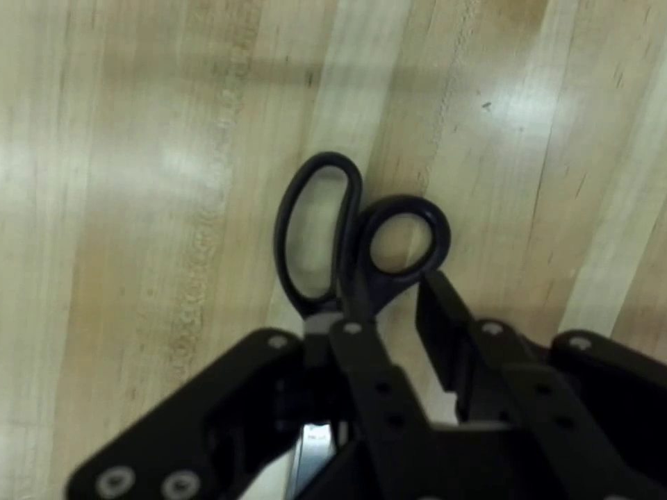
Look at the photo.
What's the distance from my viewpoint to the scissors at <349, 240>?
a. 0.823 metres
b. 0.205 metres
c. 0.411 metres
b
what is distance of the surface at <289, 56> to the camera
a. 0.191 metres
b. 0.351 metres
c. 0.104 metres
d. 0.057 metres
a
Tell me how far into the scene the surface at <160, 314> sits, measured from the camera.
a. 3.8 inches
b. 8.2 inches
b
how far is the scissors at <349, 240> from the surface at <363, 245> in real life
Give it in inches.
0.2 inches
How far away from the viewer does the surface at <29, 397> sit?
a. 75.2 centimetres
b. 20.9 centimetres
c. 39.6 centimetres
b
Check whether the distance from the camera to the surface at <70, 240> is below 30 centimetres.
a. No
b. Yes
b
